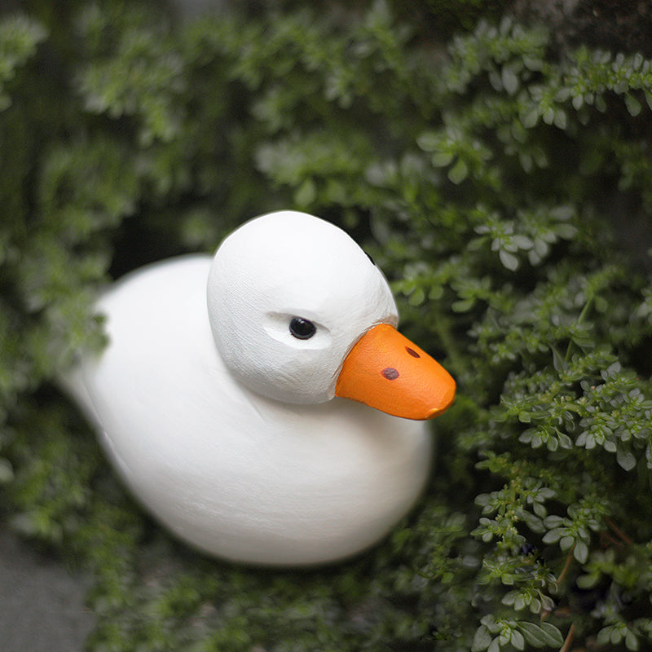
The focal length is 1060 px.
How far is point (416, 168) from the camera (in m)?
0.30
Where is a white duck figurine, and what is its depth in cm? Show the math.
Location: (265, 394)
Edge pixels: (112, 289), (415, 498)
Size in the image = √((415 - 112)² + (498 - 289)²) = 368 px
True size ≈ 9.3 cm
Depth = focal length × true size / size in the image = 1060 × 9.3 / 368 = 26.8 cm
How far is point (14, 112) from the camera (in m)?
0.32
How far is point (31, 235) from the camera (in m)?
0.33
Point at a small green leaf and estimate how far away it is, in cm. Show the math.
Location: (541, 634)
Edge pixels: (518, 627), (563, 640)
Size in the image = √((563 - 518)² + (640 - 627)²) = 47 px
True size ≈ 1.1 cm
Depth = focal length × true size / size in the image = 1060 × 1.1 / 47 = 24.8 cm
